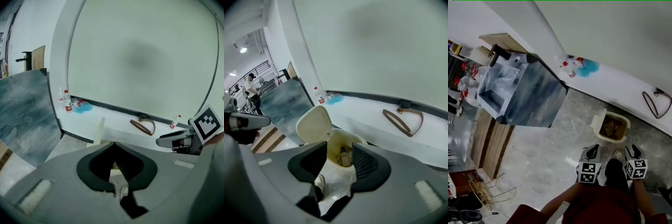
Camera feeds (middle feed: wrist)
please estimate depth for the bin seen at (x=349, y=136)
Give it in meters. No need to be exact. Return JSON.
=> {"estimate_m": 0.43}
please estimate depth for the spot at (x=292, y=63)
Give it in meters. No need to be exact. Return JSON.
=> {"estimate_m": 0.58}
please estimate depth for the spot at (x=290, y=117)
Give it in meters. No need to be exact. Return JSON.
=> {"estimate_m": 0.70}
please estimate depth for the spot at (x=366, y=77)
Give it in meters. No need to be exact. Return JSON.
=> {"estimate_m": 0.42}
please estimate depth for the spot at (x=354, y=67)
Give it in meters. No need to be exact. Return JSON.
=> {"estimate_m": 0.42}
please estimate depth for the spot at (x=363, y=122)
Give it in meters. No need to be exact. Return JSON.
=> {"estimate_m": 0.45}
